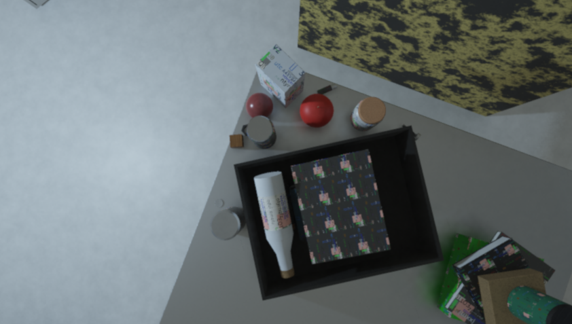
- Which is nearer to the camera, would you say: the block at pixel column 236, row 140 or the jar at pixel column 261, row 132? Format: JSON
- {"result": "jar"}
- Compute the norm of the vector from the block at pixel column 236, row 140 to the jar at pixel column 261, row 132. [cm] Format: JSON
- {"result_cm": 13.9}
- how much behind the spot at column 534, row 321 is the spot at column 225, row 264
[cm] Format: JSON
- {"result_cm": 25.8}
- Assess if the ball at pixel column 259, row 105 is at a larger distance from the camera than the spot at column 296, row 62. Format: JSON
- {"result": false}
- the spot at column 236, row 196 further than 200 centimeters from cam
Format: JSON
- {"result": false}
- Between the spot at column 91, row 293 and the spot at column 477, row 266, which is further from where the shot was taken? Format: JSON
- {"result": "spot at column 91, row 293"}
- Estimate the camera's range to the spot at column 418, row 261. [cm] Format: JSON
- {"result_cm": 80.7}
